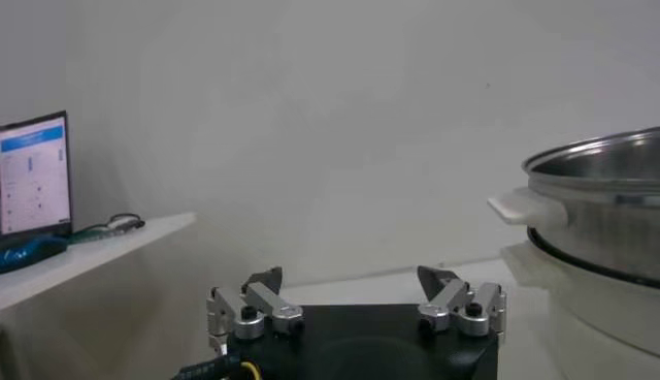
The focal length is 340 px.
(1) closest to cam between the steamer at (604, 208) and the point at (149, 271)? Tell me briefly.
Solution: The steamer at (604, 208) is closer to the camera.
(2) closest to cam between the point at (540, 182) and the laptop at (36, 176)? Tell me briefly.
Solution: The point at (540, 182) is closer to the camera.
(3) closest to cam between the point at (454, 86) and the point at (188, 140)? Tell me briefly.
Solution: The point at (454, 86) is closer to the camera.
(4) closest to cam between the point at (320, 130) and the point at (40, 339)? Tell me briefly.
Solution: The point at (320, 130) is closer to the camera.
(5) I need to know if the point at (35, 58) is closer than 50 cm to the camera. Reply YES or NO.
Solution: NO
